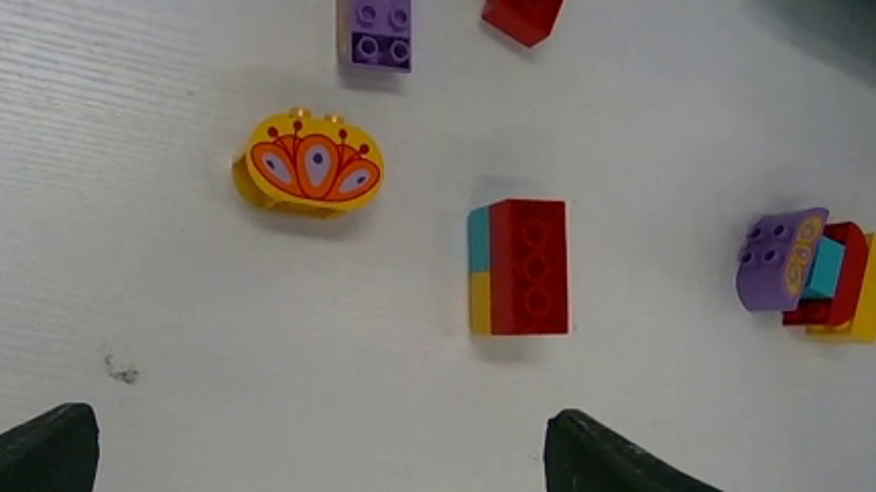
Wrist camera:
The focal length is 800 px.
If you scatter-plot the objects' pixel coordinates on matplotlib's default y-up axes without inverting them, which of the yellow brick at [864, 330] or the purple brick at [779, 251] is plotted higher? -> the yellow brick
With the camera turning rightward, would whatever is at the centre of the current view leave the shot earlier or later than the purple brick at [779, 251]? -> earlier
Would a robot that believes the yellow brick at [864, 330] is further right than the yellow-orange lego at [314, 167] in this view be mistaken? -> no
If someone who confuses left with right were asked to point at the object on the left here, which would they point at, the purple brick at [779, 251] or the yellow-orange lego at [314, 167]? -> the purple brick
With y measured upward from the image's bottom edge, is the y of the yellow-orange lego at [314, 167] less than the y of the yellow brick at [864, 330]? -> no
